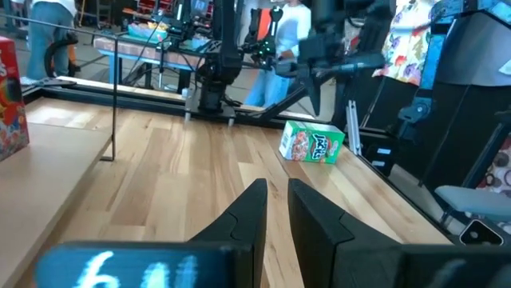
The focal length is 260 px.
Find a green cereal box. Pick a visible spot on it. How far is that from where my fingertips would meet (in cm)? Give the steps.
Where the fingertips would meet: pixel (281, 191), depth ≈ 11.0 cm
Green cereal box: pixel (311, 141), depth ≈ 53.1 cm
Ahead = object depth - fingertip depth = 53.1 - 11.0 = 42.1 cm
Right of the fingertips ≈ 10.2 cm
Down from the fingertips ≈ -2.9 cm
Total distance = √(ahead² + right² + down²) = √(42.1² + 10.2² + (-2.9)²) = 43.4 cm
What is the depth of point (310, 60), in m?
0.437
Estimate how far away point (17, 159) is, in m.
0.285
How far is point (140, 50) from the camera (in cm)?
155.7
